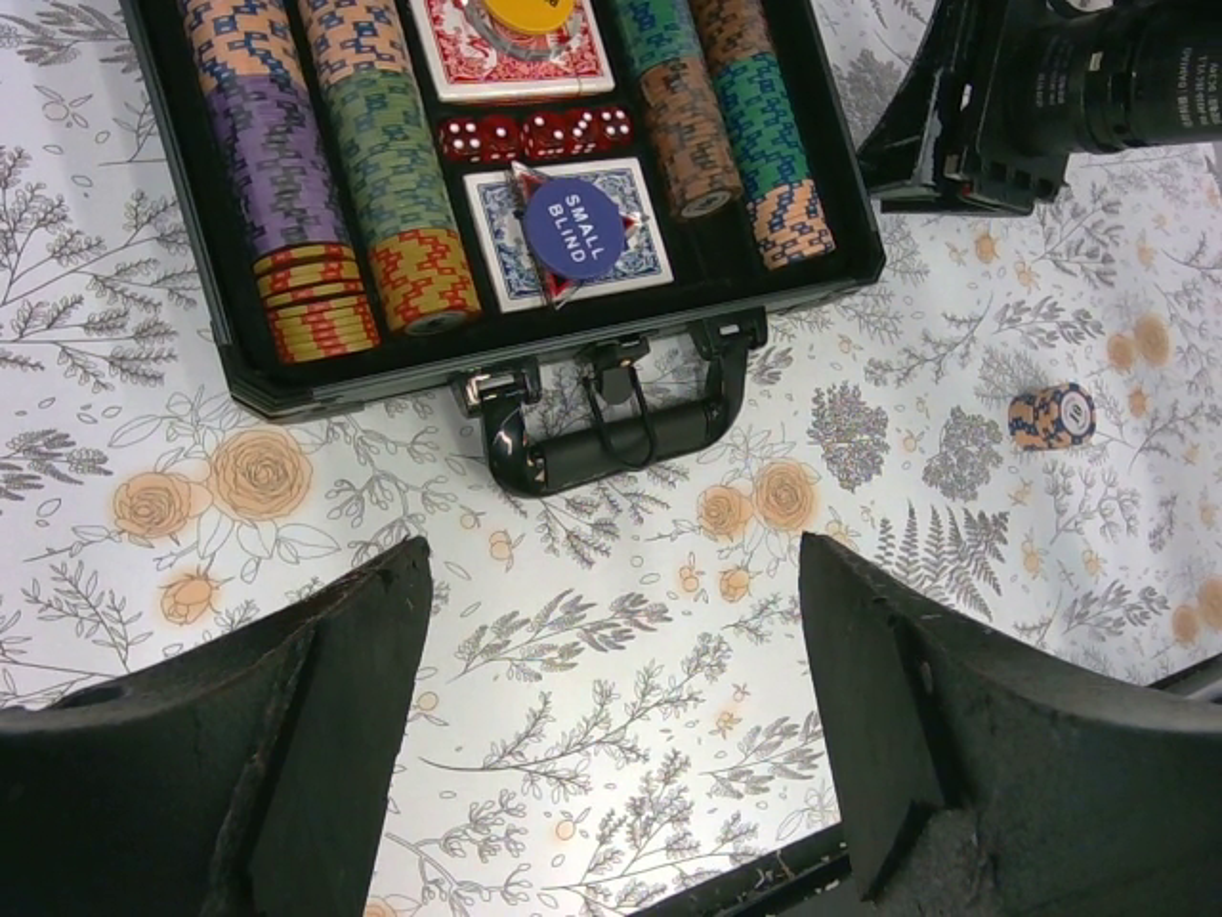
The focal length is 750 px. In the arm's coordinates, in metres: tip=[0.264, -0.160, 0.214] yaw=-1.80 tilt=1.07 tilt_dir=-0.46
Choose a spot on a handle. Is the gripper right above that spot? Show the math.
Handle: at (531, 469)
Spot straight below the gripper: (441, 572)
Gap right in the picture ≈ 0.035 m
Gap up in the picture ≈ 0.045 m
Picture right, in the arm's axes = (cos(yaw), sin(yaw)) = (cos(-1.80), sin(-1.80)) = (-0.227, -0.974)
Picture up, in the arm's axes = (-sin(yaw), cos(yaw)) = (0.974, -0.227)
Move = gap right × picture right + gap up × picture up = 0.035 × (-0.227, -0.974) + 0.045 × (0.974, -0.227) = (0.036, -0.044) m
New position = tip + move = (0.264, -0.160) + (0.036, -0.044) = (0.300, -0.204) m
Length of the move = √(0.036² + (-0.044)²) = 0.057 m
Lined up (within 0.02 m)? 0.057 ≥ 0.02, so no
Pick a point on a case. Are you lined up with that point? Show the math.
Case: at (722, 295)
Spot straight below the gripper: (441, 572)
Gap right in the picture ≈ 0.120 m
Gap up in the picture ≈ 0.130 m
Picture right, in the arm's axes = (cos(yaw), sin(yaw)) = (cos(-1.80), sin(-1.80)) = (-0.227, -0.974)
Picture up, in the arm's axes = (-sin(yaw), cos(yaw)) = (0.974, -0.227)
Move = gap right × picture right + gap up × picture up = 0.120 × (-0.227, -0.974) + 0.130 × (0.974, -0.227) = (0.099, -0.146) m
New position = tip + move = (0.264, -0.160) + (0.099, -0.146) = (0.363, -0.306) m
Length of the move = √(0.099² + (-0.146)²) = 0.176 m
Lined up (within 0.02 m)? 0.176 ≥ 0.02, so no
